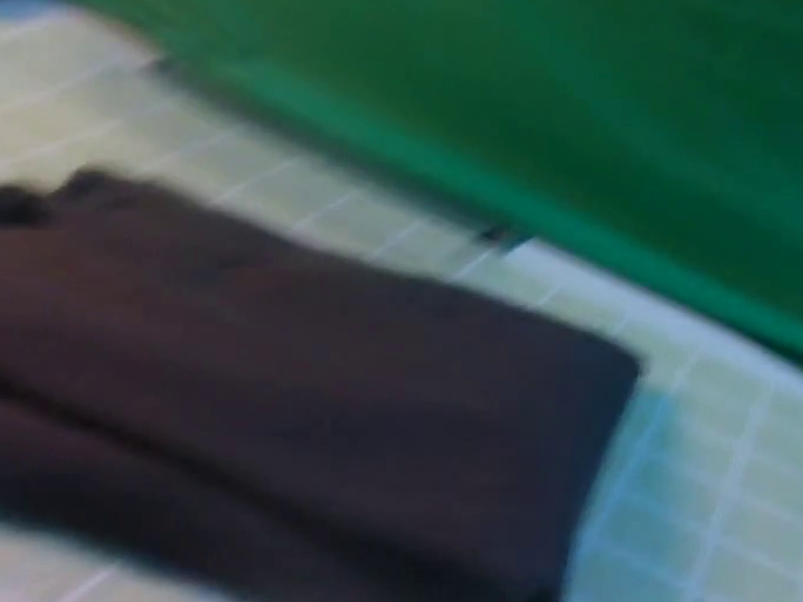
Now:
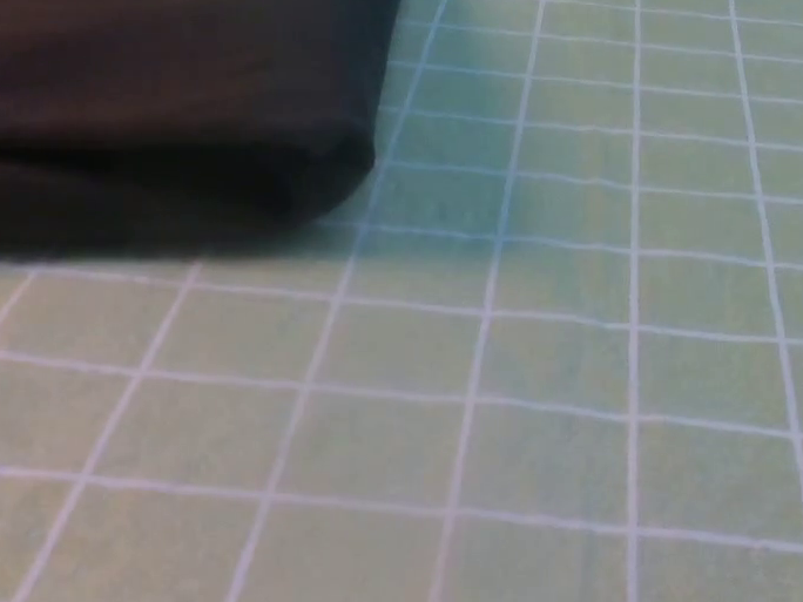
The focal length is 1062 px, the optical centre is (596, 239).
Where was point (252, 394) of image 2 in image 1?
out of view
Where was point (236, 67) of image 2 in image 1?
[475, 485]
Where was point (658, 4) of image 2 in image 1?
out of view
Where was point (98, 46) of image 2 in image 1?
[372, 423]
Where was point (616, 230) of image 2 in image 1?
out of view
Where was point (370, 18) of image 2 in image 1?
[594, 450]
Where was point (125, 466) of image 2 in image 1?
out of view
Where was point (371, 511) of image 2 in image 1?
out of view
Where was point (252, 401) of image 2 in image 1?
out of view
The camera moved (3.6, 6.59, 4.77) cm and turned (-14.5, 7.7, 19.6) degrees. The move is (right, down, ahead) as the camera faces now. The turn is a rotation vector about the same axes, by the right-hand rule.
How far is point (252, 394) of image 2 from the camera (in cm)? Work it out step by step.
Same point in image 1: out of view, so can't triangulate
Estimated depth ~ 29.6 cm
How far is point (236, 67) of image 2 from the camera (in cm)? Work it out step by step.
Same point in image 1: (475, 485)
Lens distortion: small
Corrected for the turn = (475, 485) rotated by (14.5, -7.7, -19.6) degrees = (380, 269)
Disparity in y = 269 - 67 = 202 px
Pixels from centre = 269 - 239 = 30 px
Depth = (focal length * move down - pixels from centre * move ahead) / disparity = (1062 * 6.59 - 30 * 4.77) / 202 = (6998.58 - 143.1) / 202 = 6855.48 / 202 = 33.9 cm
